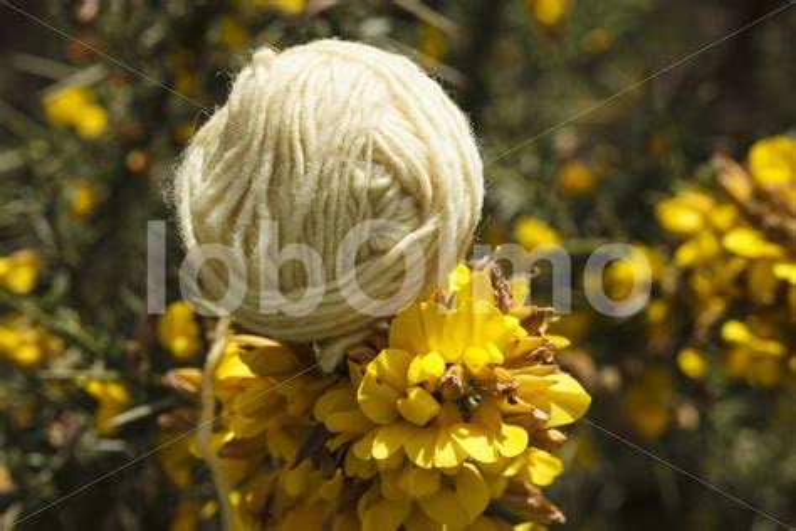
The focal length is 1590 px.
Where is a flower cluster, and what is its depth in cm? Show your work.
Position in the image: (76, 111)
Endpoints: (47, 96), (106, 126)
Apparent size = sqrt((106 - 47)^2 + (126 - 96)^2) = 66 px
True size: about 2.1 cm
Depth = focal length * true size / apparent size = 1590 * 2.1 / 66 = 50.6 cm
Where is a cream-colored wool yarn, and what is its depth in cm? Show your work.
Position in the image: (328, 178)
Endpoints: (200, 273), (455, 108)
Apparent size = sqrt((455 - 200)^2 + (273 - 108)^2) = 304 px
True size: about 5.7 cm
Depth = focal length * true size / apparent size = 1590 * 5.7 / 304 = 29.8 cm
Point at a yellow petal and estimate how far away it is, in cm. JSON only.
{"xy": [563, 400], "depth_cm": 30.4}
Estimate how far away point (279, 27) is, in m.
0.435
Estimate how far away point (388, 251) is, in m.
0.297
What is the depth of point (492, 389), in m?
0.298
